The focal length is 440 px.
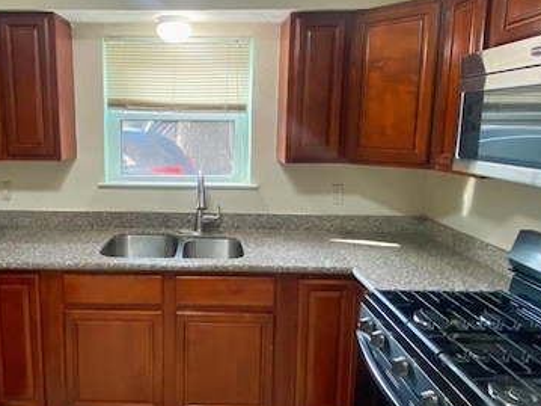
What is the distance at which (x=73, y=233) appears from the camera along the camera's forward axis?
2.42m

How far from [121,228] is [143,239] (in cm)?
17

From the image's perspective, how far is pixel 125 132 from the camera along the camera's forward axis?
2.62 meters

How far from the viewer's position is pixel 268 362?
221 cm

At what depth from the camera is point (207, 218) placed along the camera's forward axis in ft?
8.53

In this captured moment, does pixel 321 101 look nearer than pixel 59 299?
No

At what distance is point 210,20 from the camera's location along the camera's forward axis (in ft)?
8.00

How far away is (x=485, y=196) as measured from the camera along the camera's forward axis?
2256 mm

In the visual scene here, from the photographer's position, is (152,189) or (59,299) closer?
(59,299)

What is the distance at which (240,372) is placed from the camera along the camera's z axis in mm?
2201

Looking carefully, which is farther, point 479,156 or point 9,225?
point 9,225

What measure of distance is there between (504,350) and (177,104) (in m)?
2.03

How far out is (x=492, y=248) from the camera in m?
2.20

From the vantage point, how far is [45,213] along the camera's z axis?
252 cm

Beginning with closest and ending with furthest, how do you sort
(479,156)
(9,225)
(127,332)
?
1. (479,156)
2. (127,332)
3. (9,225)

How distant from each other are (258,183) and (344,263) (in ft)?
2.64

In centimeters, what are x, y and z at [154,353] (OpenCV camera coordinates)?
(-58, 74, 212)

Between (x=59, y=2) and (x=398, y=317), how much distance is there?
7.05ft

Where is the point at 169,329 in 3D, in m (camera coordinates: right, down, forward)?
(-0.50, 0.61, 2.11)

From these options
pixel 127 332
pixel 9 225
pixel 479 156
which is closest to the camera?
pixel 479 156

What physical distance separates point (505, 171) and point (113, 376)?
190cm

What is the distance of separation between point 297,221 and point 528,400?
1698 mm

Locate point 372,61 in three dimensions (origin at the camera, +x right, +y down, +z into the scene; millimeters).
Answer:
(490, -713, 2268)
